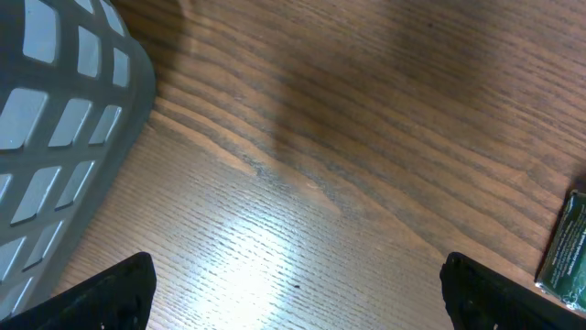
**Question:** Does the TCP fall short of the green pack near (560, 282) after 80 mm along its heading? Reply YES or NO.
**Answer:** NO

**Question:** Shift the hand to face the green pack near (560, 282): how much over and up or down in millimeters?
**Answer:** right 155 mm, down 64 mm

